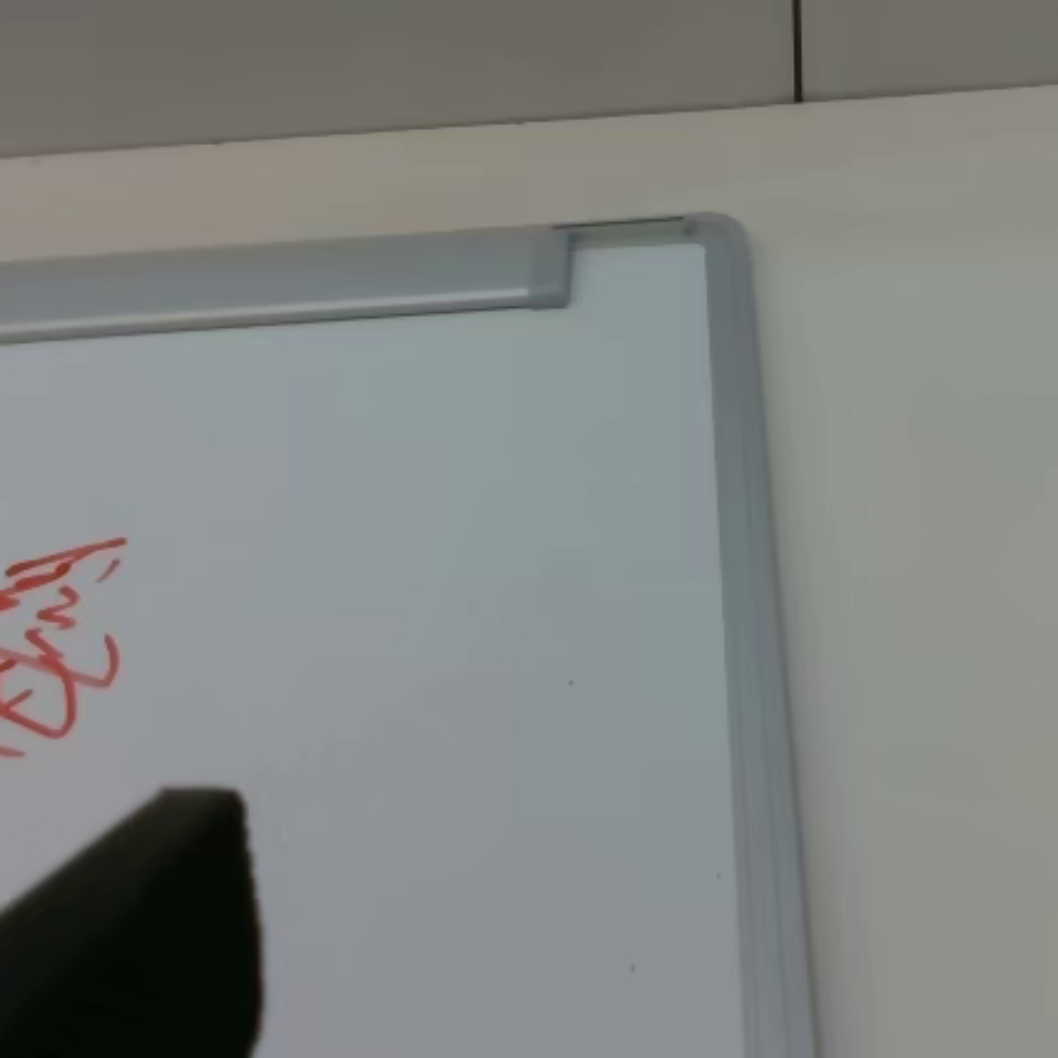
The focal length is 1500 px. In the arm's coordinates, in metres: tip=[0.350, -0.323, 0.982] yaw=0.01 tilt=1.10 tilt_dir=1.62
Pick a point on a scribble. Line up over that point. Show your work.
Scribble: pixel (31, 648)
Going straight down, the gripper lands: below the image
Gap right in the image ~ -0.250 m
Gap up in the image ~ 0.218 m
Image right, in the arm's axes = (cos(yaw), sin(yaw)) = (cos(0.01), sin(0.01)) = (1.000, 0.010)
Image up, in the arm's axes = (-sin(yaw), cos(yaw)) = (-0.010, 1.000)
Move = gap right * image right + gap up * image up = -0.250 * (1.000, 0.010) + 0.218 * (-0.010, 1.000) = (-0.252, 0.215) m
New position = tip + move = (0.350, -0.323) + (-0.252, 0.215) = (0.098, -0.108) m
Distance to move = sqrt((-0.252)**2 + 0.215**2) = 0.331 m
Lined up before the move (within 0.02 m)? 0.331 >= 0.02, so no
